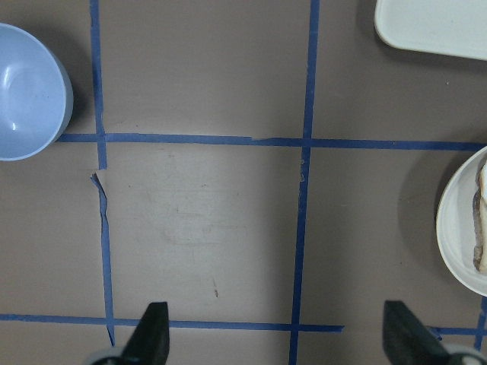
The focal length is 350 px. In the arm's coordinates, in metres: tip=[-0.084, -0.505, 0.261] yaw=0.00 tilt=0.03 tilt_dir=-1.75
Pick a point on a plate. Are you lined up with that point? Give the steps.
Plate: at (455, 228)
Spot straight below the gripper: (258, 198)
Offset right in the picture ~ 0.238 m
Offset up in the picture ~ -0.041 m
Picture right, in the arm's axes = (cos(yaw), sin(yaw)) = (cos(0.00), sin(0.00)) = (1.000, 0.000)
Picture up, in the arm's axes = (-sin(yaw), cos(yaw)) = (0.000, 1.000)
Move = offset right * picture right + offset up * picture up = 0.238 * (1.000, 0.000) + (-0.041) * (0.000, 1.000) = (0.238, -0.041) m
Target = tip + move = (-0.084, -0.505) + (0.238, -0.041) = (0.154, -0.546) m
Length of the move = sqrt(0.238**2 + (-0.041)**2) = 0.242 m
Lined up (within 0.02 m)? 0.242 >= 0.02, so no
